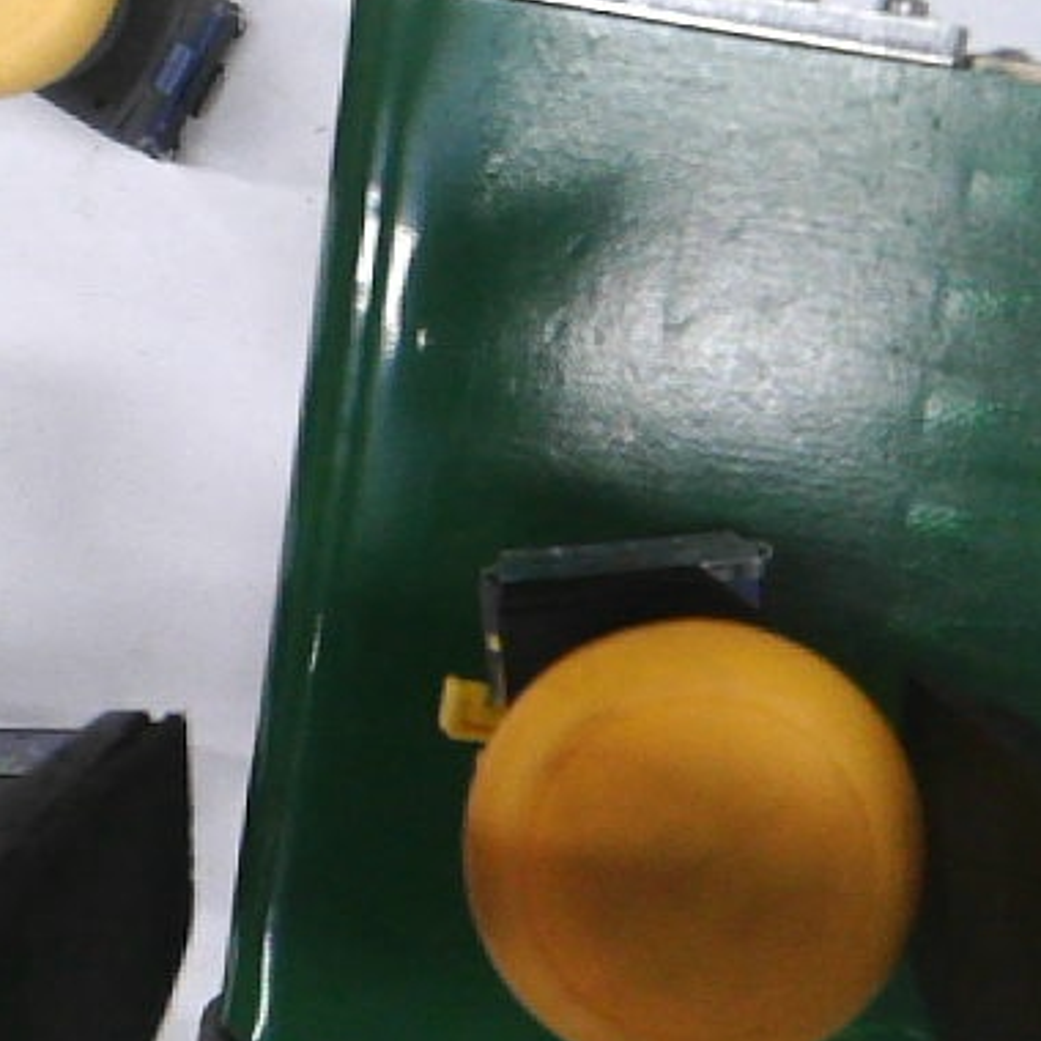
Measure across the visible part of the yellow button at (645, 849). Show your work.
Physical size: about 3.9 cm
Edges: (467, 849), (921, 849)
Size in the image = 921 - 467 = 454 px
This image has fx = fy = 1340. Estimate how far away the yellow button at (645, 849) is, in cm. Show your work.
Depth = focal length * physical size / size in the image = 1340 * 3.9 / 454 = 11.5 cm
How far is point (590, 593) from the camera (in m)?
0.145
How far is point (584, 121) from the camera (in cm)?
17.5
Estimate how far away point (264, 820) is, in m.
0.190
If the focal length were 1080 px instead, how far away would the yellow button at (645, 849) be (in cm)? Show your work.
Depth = focal length * physical size / size in the image = 1080 * 3.9 / 454 = 9.3 cm
